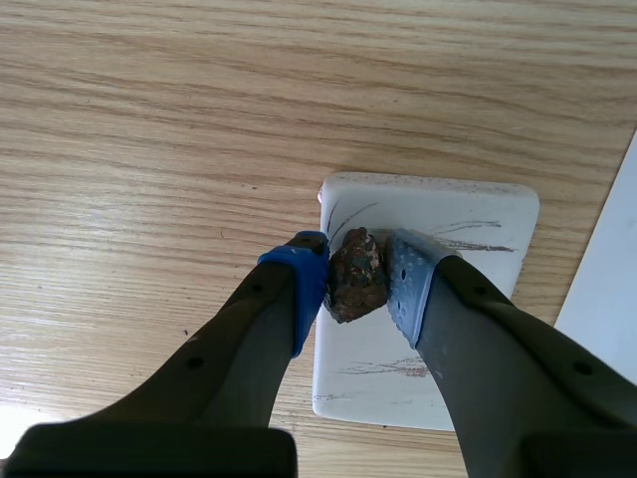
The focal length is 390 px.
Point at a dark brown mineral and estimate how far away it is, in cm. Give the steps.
Pixel: (356, 278)
Edges: (327, 281), (384, 268)
Size in the image = √((384 - 327)² + (281 - 268)²) = 58 px
Actual size ≈ 2.0 cm
Depth = focal length × actual size / size in the image = 390 × 2.0 / 58 = 13.4 cm
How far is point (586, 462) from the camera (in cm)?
4.8
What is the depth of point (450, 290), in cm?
10.1
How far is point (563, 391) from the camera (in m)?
0.069
